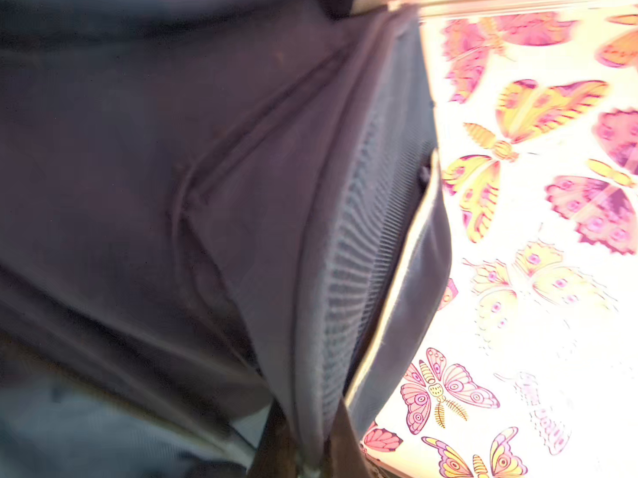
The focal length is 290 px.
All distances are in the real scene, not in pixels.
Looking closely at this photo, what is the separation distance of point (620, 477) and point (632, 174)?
0.53 metres

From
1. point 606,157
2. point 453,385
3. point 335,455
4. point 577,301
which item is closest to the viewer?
point 335,455

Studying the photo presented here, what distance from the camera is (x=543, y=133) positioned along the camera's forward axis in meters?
0.57

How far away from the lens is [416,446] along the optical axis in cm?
74.2

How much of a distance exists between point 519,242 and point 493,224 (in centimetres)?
5.7

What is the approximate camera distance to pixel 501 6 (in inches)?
21.92

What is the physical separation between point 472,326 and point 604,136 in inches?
16.07

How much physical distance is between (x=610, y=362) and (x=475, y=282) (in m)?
0.25

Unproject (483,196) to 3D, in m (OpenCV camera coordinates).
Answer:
(0.341, -0.083, 0.617)

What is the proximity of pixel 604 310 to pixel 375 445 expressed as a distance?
58.0 cm

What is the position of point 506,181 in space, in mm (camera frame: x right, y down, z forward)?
(376, -110, 599)

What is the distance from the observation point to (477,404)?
2.210 ft

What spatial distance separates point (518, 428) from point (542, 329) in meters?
0.21

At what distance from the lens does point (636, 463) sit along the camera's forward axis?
0.58 meters

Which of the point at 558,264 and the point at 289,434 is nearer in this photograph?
the point at 289,434

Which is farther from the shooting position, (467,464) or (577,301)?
(467,464)

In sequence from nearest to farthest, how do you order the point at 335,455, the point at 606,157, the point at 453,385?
the point at 335,455
the point at 606,157
the point at 453,385

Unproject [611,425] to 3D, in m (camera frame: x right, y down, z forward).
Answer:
(0.547, 0.325, 0.585)

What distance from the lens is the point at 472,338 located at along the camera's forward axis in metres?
0.66

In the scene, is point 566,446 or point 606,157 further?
point 566,446

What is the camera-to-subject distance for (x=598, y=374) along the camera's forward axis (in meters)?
0.58

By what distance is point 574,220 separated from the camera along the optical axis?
56.5 cm

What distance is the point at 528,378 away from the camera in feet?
2.06
